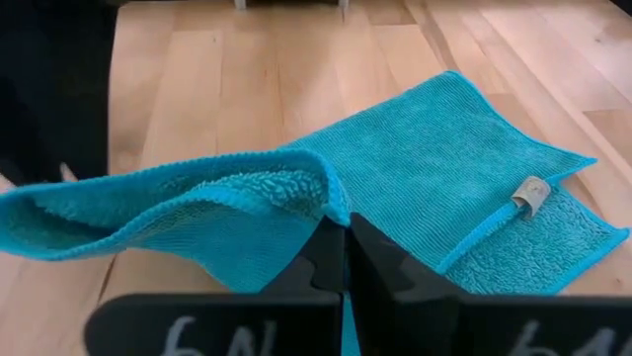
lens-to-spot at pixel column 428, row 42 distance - 0.311 meters
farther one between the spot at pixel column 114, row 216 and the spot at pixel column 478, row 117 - the spot at pixel column 478, row 117
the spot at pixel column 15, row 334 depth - 0.150 meters
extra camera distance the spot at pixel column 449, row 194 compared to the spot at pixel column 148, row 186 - 0.087 meters
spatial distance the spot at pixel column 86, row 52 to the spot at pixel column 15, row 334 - 0.137 meters
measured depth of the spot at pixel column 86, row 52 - 0.118 meters
